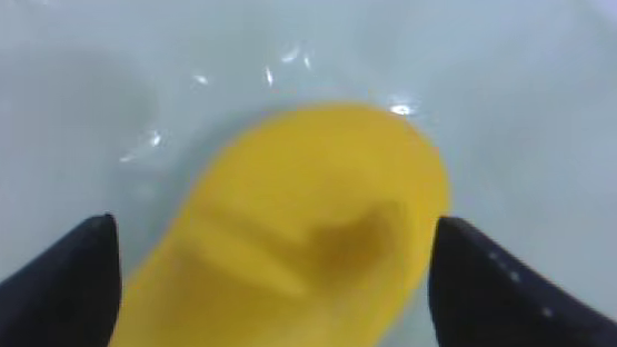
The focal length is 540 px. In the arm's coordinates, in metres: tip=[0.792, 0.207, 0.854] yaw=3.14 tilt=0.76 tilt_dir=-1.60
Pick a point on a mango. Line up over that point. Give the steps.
Mango: at (295, 240)
Going straight down, the gripper lands at: (269, 261)
Offset right in the image ≈ 0.007 m
Offset up in the image ≈ 0.005 m
Image right, in the arm's axes = (cos(yaw), sin(yaw)) = (cos(3.14), sin(3.14)) = (-1.000, 0.002)
Image up, in the arm's axes = (-sin(yaw), cos(yaw)) = (-0.002, -1.000)
Move = offset right × image right + offset up × image up = 0.007 × (-1.000, 0.002) + 0.005 × (-0.002, -1.000) = (-0.007, -0.005) m
Target = tip + move = (0.792, 0.207) + (-0.007, -0.005) = (0.785, 0.202) m
Length of the move = √((-0.007)² + (-0.005)²) = 0.009 m
Lined up before moving (within 0.02 m)? 0.009 < 0.02, so yes
